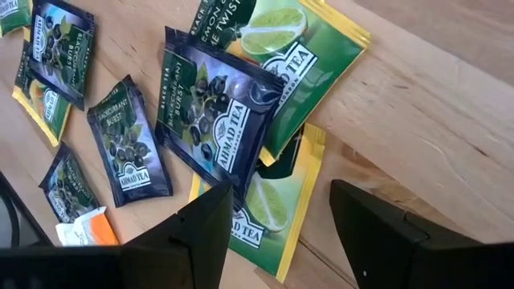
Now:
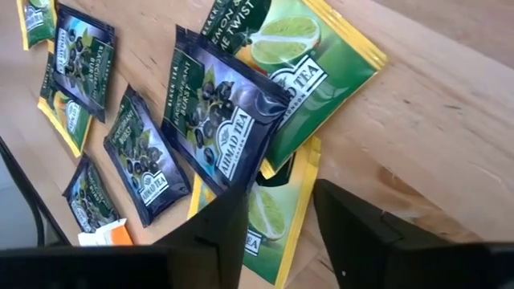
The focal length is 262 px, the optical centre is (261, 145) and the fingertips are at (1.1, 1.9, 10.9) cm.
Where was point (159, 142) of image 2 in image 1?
[149, 139]
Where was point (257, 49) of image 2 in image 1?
[247, 41]
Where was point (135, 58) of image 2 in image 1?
[115, 45]
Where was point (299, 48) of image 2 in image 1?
[288, 36]
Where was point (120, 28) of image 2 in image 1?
[99, 15]
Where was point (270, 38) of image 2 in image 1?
[259, 30]
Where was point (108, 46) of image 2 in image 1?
[87, 34]
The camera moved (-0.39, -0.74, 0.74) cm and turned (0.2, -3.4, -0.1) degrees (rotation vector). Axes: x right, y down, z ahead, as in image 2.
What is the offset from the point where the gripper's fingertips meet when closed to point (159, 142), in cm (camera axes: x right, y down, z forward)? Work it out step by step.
Same point in image 1: (149, 139)
Lens distortion: small
Without the rotation = (149, 139) rotated by (-0.2, 3.4, 0.1) degrees = (167, 140)
Shift in x = 167 - 159 = 8 px, too small to triangulate
Depth by eye ~ 13.9 cm
Right of the camera = (x - centre x) * depth / focal length = (159 - 261) * 13.9 / 262 = -5.4 cm
Down from the camera = (y - centre y) * depth / focal length = (142 - 145) * 13.9 / 262 = -0.2 cm
Offset = (right, down, depth) - fingertips = (-5.4, -0.2, 13.9) - (1.1, 1.9, 10.9) = (-6.5, -2.1, 3.0) cm
Between the fingers? no
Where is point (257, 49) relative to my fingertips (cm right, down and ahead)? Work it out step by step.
Same point in image 1: (247, 41)
Lens distortion: small
Without the rotation = (247, 41) rotated by (-0.2, 3.4, 0.1) degrees = (263, 42)
Shift in y = 42 - 49 = -7 px, too small to triangulate
Depth by eye ~ 9.8 cm
Right of the camera = (x - centre x) * depth / focal length = (257 - 261) * 9.8 / 262 = -0.1 cm
Down from the camera = (y - centre y) * depth / focal length = (49 - 145) * 9.8 / 262 = -3.6 cm
Offset = (right, down, depth) - fingertips = (-0.1, -3.6, 9.8) - (1.1, 1.9, 10.9) = (-1.2, -5.5, -1.1) cm
Between the fingers? no
